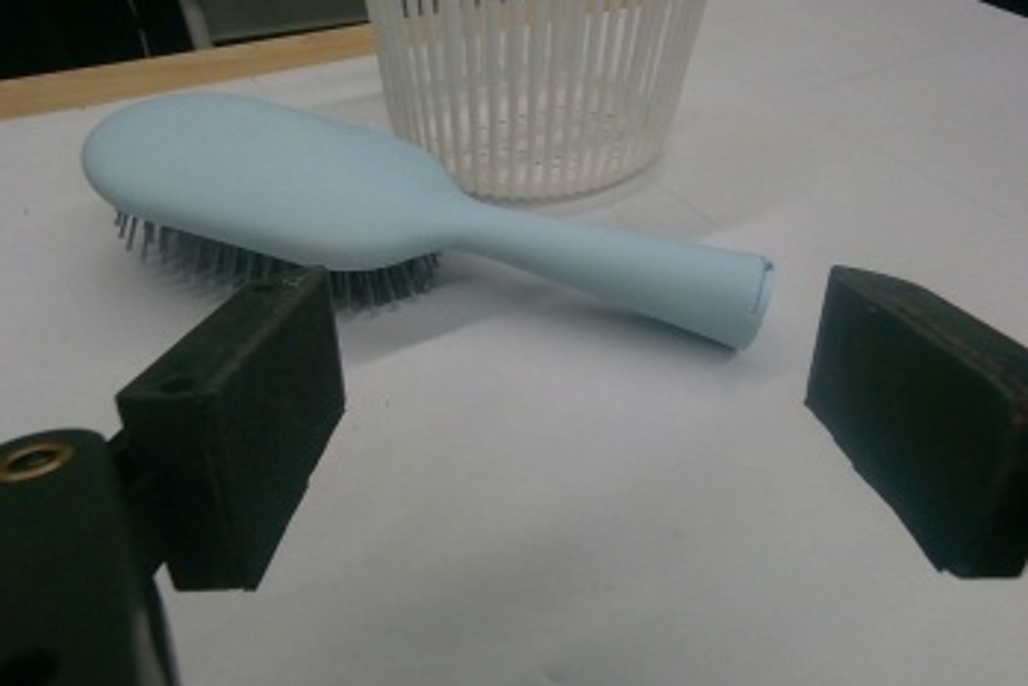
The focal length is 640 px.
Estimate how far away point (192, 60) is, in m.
0.386
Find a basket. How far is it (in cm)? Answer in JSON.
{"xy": [540, 83], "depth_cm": 22.7}
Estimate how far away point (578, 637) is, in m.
0.146
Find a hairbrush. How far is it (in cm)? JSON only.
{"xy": [360, 201], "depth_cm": 19.9}
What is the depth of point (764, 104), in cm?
35.3
